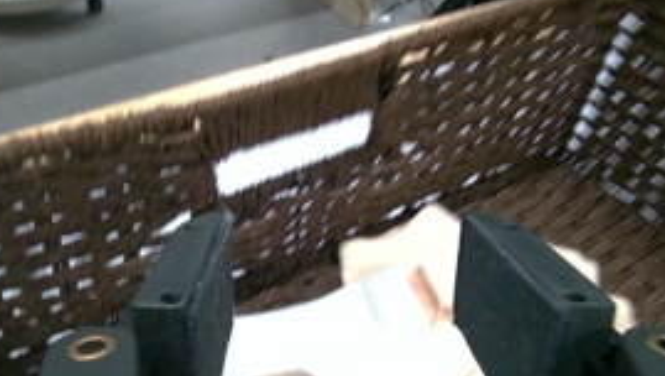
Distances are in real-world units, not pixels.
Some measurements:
distance the spot at 45,110 to the spot at 270,16 ... 0.77 m
range to the spot at 45,110 ... 1.38 m
viewer distance to the spot at 394,243 ... 0.28 m
the spot at 636,221 ↔ the spot at 394,243 distance ... 0.14 m
less depth (the spot at 233,55 vs the spot at 636,221) ... the spot at 636,221
the spot at 169,63 rearward offset from the spot at 438,82 ... 1.30 m
